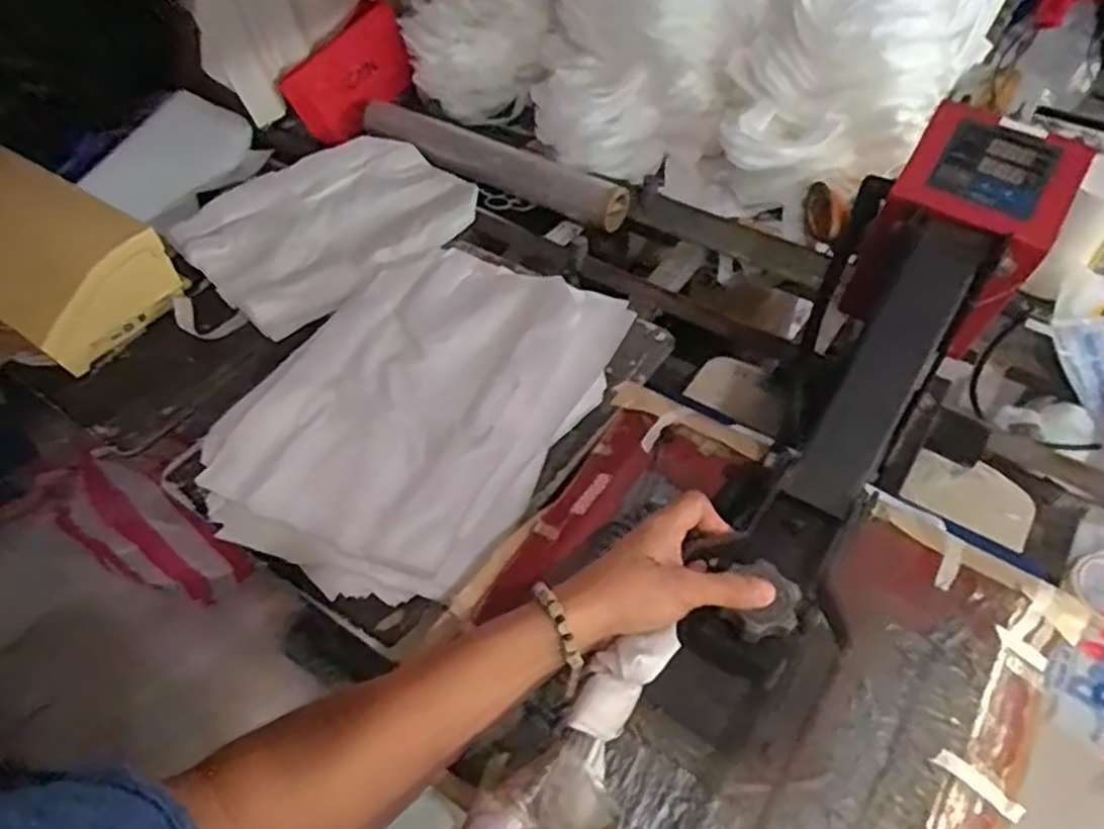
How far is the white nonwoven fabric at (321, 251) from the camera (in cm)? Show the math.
Edges: (216, 292), (431, 163)
Physical size ≈ 37.4 cm
Size in pixels = √((431 - 216)² + (292 - 163)²) = 251 px
Focal length ≈ 740 px
Depth = focal length · physical size / size in pixels = 740 · 37.4 / 251 = 110.3 cm
